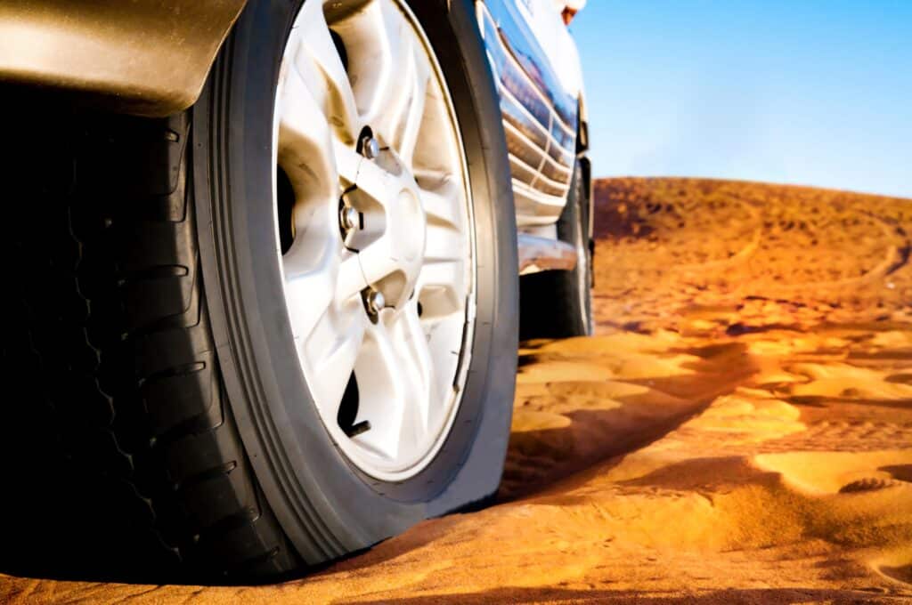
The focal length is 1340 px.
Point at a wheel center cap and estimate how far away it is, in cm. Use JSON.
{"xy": [394, 228], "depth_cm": 122.7}
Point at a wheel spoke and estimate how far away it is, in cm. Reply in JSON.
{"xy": [395, 384], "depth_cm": 123.6}
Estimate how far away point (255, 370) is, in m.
0.986
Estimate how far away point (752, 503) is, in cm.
117.1
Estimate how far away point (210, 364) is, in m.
0.961
